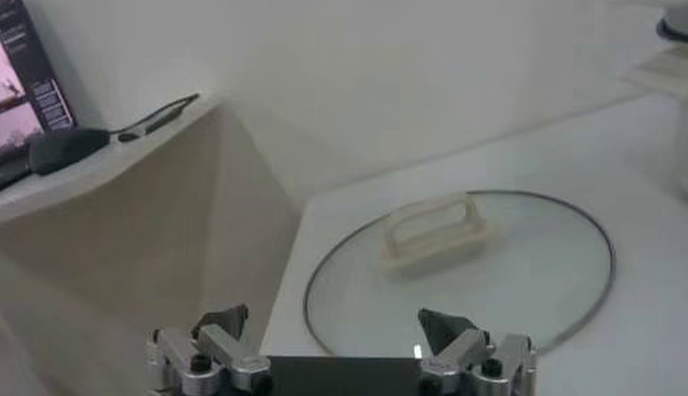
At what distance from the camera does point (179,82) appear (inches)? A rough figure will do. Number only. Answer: 26
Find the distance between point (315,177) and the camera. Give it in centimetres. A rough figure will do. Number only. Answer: 72
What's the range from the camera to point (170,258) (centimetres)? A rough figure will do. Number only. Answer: 80
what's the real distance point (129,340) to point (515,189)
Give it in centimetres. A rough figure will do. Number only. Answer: 80
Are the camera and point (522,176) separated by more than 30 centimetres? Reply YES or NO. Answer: YES.
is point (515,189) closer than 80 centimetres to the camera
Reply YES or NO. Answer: YES.
